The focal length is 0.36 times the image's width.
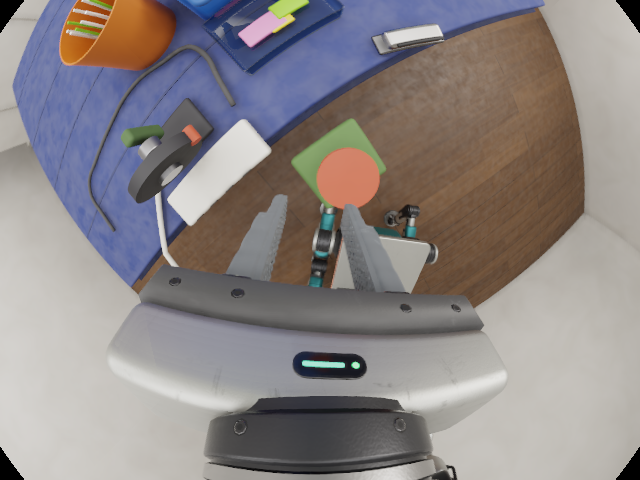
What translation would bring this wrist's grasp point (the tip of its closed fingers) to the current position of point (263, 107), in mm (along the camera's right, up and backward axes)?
(-105, 231, -179)

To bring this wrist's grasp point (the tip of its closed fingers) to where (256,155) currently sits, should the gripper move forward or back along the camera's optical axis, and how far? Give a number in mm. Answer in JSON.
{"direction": "forward", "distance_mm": 199}

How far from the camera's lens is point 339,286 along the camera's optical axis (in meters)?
0.90

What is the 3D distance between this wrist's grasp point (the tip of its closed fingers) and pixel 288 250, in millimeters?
1215

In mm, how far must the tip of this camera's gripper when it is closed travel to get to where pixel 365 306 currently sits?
142

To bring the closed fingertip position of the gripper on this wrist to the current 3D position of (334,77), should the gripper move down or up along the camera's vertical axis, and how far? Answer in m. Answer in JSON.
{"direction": "up", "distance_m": 0.283}

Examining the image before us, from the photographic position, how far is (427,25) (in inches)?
10.45

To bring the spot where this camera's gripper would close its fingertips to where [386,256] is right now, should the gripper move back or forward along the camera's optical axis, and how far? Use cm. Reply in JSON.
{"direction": "back", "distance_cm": 7.8}

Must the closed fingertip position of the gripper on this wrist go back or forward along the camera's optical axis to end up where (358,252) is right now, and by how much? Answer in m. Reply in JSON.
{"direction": "back", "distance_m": 0.068}

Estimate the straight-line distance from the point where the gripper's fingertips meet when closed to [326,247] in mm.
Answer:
676

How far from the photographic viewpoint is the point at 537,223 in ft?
4.40

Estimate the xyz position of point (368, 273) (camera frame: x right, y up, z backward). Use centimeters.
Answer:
(2.5, -1.7, -11.4)

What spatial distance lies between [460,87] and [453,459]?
243.3 centimetres

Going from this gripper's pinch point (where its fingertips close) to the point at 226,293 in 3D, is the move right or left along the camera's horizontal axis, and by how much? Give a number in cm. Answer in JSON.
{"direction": "left", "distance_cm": 2.6}

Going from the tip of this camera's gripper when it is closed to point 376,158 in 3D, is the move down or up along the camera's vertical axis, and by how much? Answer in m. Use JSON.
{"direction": "up", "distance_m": 0.122}

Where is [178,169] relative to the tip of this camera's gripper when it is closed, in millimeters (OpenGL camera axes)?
(-230, 91, -112)

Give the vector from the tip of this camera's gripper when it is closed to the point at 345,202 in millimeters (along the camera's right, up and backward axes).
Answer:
(41, 27, -111)

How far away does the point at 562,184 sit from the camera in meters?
1.16

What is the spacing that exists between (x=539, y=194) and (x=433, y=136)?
45.81 inches

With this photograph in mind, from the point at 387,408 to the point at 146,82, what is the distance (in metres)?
0.63
